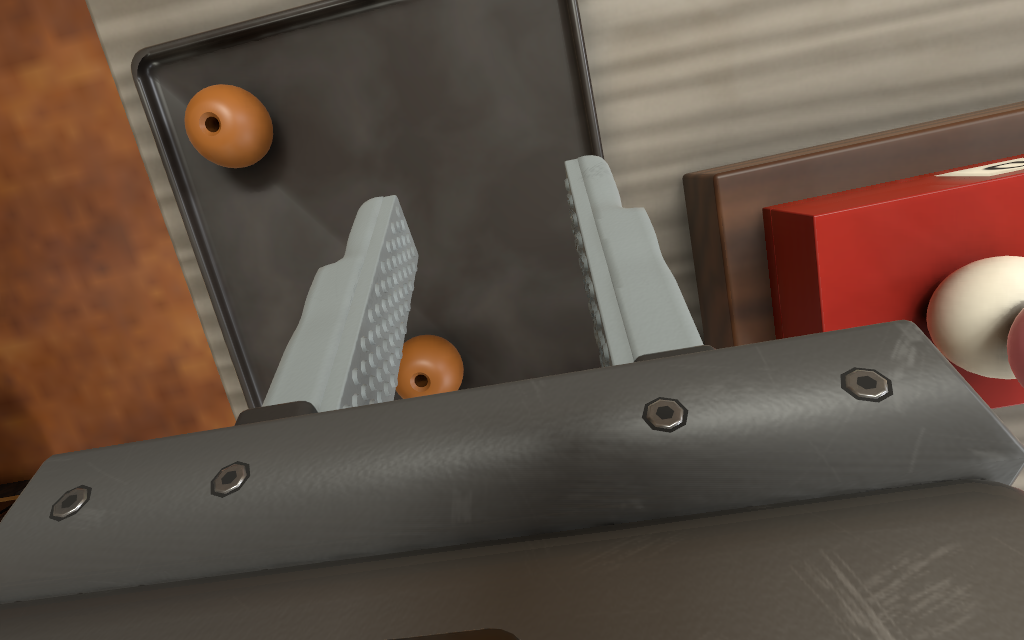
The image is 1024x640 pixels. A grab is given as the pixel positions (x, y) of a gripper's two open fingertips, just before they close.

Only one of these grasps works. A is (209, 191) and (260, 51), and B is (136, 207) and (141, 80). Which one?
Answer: A

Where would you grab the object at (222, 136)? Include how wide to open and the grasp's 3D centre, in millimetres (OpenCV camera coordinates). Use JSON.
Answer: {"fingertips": [[239, 192], [247, 62]], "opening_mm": 54, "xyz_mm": [-115, -82, 240]}

